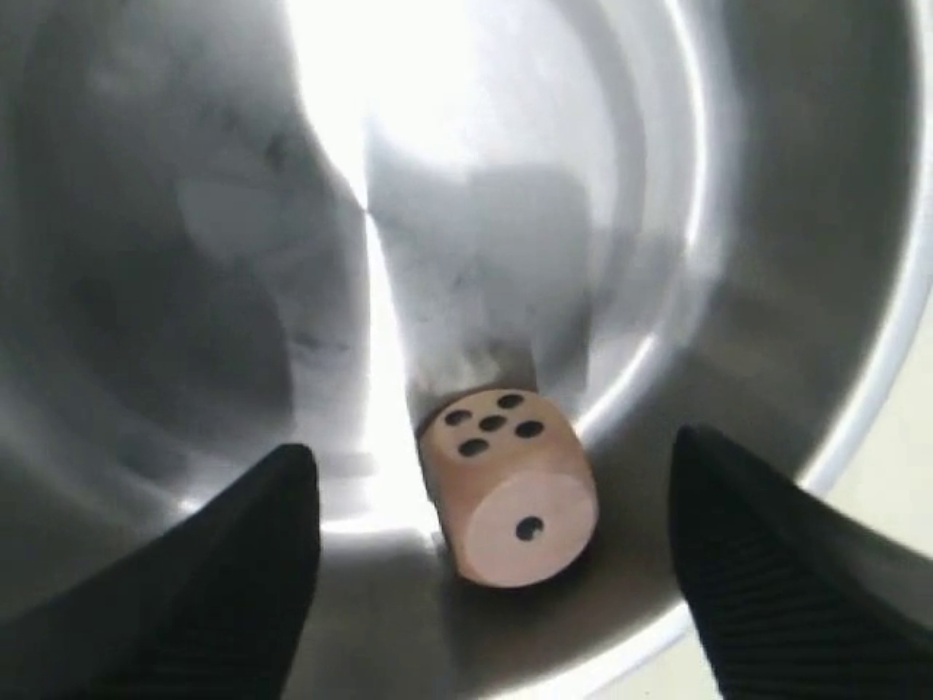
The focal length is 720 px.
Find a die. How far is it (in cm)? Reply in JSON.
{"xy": [503, 458], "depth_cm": 13.3}
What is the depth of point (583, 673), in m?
0.135
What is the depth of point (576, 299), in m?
0.156
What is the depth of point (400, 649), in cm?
13.9
